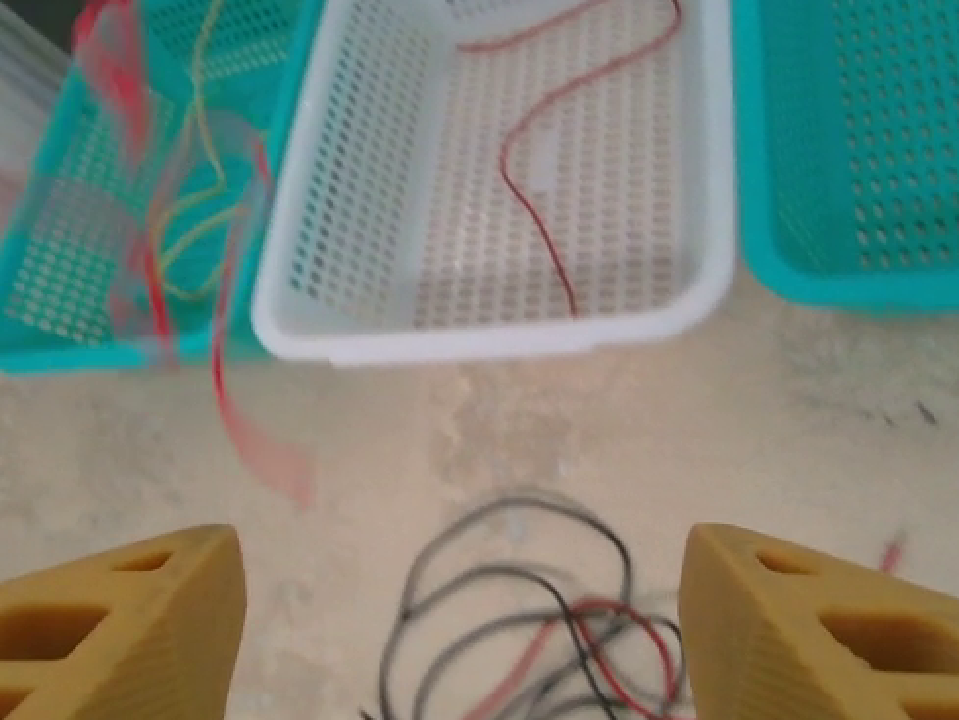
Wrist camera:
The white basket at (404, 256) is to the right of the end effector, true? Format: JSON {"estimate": false}
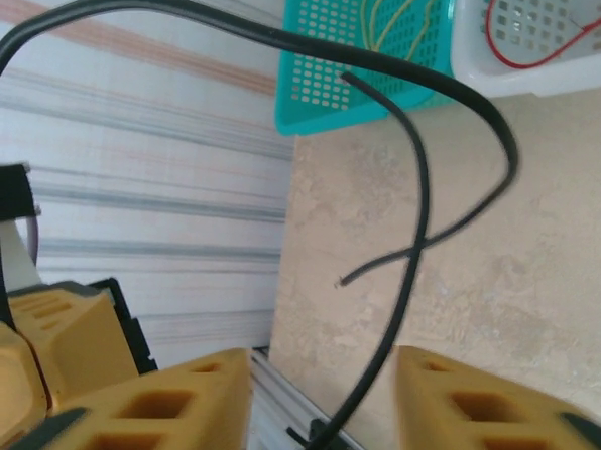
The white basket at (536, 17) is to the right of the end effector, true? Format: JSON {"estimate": true}
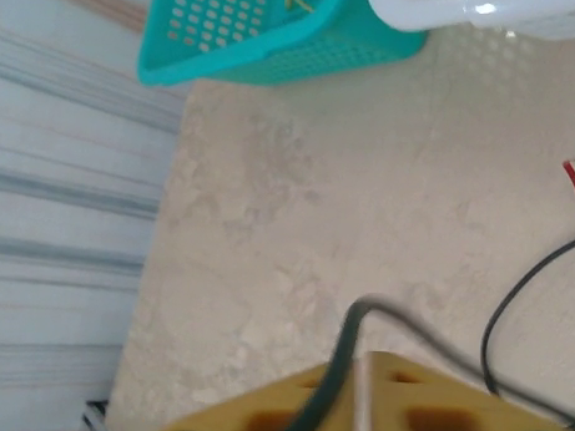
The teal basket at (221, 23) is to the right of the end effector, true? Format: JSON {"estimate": false}
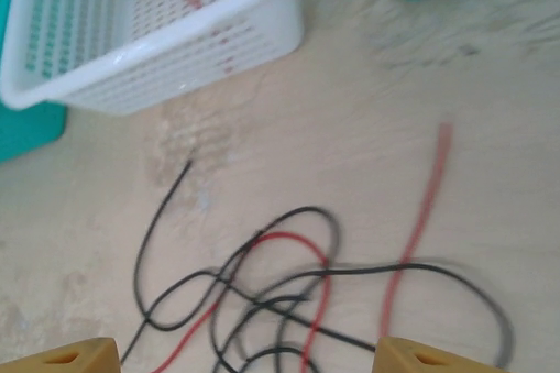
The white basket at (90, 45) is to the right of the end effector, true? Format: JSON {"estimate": false}
